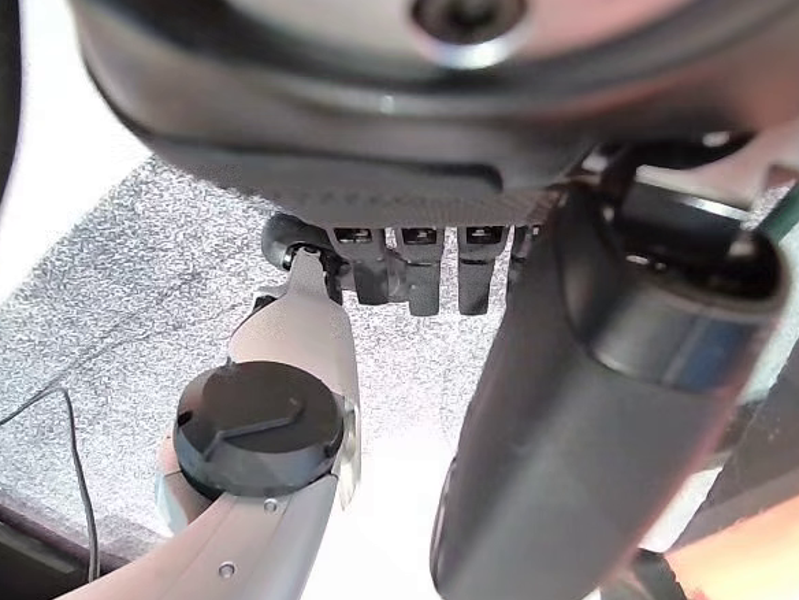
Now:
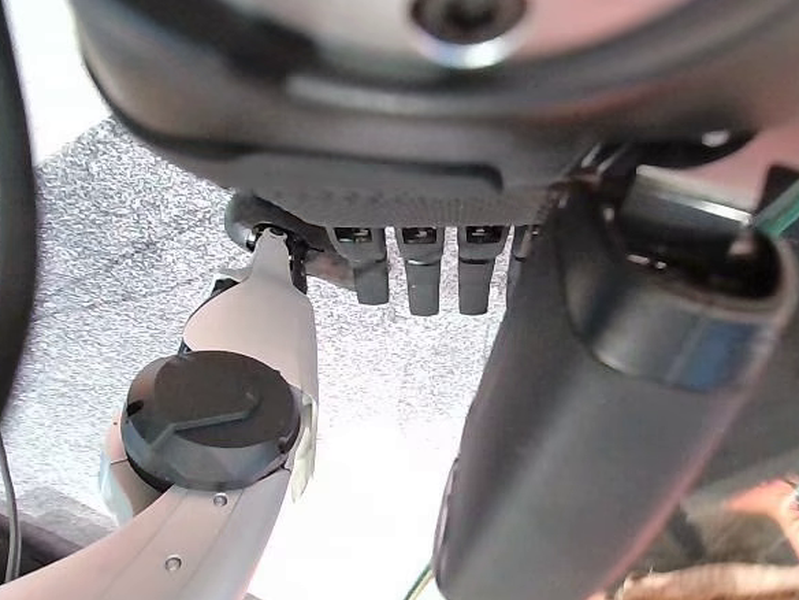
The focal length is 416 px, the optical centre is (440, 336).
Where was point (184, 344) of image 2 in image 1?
[229, 358]
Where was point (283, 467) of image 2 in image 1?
[330, 473]
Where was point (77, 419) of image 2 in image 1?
[139, 448]
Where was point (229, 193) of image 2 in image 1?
[263, 218]
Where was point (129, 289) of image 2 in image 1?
[179, 319]
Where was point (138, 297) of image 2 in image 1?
[188, 326]
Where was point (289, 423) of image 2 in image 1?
[333, 428]
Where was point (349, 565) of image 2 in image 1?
[405, 577]
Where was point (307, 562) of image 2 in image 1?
[363, 576]
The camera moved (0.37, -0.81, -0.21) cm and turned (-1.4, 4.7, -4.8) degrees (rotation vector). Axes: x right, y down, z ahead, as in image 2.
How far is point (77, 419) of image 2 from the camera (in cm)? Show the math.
In image 1: (139, 448)
Lens distortion: small
Corrected for the turn = (139, 448) rotated by (1.4, -4.7, 4.8) degrees = (77, 416)
Disparity in y = 416 − 419 = -3 px, too small to triangulate
Depth by eye ≈ 70.2 cm
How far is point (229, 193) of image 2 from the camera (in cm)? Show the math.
In image 1: (263, 218)
Lens distortion: small
Corrected for the turn = (263, 218) rotated by (1.4, -4.7, 4.8) degrees = (231, 186)
Disparity in y = 186 − 193 = -7 px, too small to triangulate
Depth by eye ≈ 52.8 cm
